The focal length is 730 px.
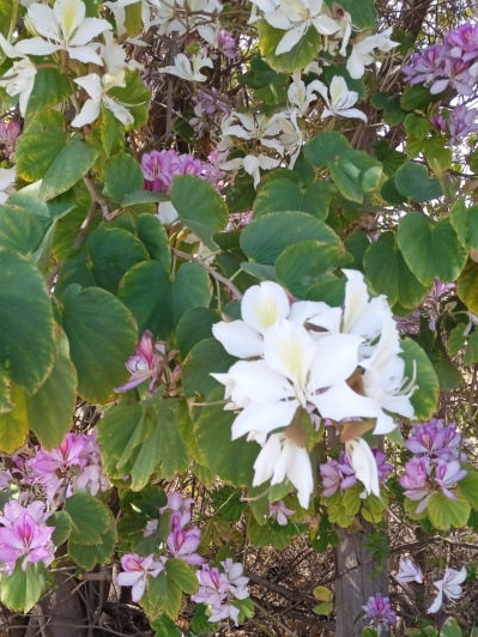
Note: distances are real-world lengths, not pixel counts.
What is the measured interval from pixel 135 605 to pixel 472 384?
1133 mm

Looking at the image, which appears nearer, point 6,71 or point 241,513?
point 6,71

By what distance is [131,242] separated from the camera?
0.79 meters

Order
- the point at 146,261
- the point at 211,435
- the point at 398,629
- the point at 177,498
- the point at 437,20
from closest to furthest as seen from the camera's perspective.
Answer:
1. the point at 211,435
2. the point at 146,261
3. the point at 177,498
4. the point at 398,629
5. the point at 437,20

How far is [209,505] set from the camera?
198cm

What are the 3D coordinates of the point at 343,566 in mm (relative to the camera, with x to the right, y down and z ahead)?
(253, 604, 1763)

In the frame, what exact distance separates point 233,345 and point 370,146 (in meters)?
1.31

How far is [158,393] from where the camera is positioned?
737 mm

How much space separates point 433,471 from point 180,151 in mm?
1099

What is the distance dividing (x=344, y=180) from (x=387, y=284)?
0.48 ft

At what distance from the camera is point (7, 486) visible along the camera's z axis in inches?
49.1

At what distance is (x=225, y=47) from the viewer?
1.48 meters

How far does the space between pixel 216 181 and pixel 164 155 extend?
253 millimetres

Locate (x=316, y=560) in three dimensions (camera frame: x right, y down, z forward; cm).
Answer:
(23, 73, 218)

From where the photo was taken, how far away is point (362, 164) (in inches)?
39.1

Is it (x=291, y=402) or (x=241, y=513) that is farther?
(x=241, y=513)

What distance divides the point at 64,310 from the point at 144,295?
0.10 metres

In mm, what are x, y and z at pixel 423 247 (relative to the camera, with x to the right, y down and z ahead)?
(222, -85, 902)

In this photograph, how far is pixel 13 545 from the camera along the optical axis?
1.03m

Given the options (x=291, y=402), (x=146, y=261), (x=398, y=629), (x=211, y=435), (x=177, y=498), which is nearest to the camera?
(x=291, y=402)

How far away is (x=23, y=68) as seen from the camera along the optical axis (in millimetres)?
919

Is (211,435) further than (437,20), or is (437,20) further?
(437,20)

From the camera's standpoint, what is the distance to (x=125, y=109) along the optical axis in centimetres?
92
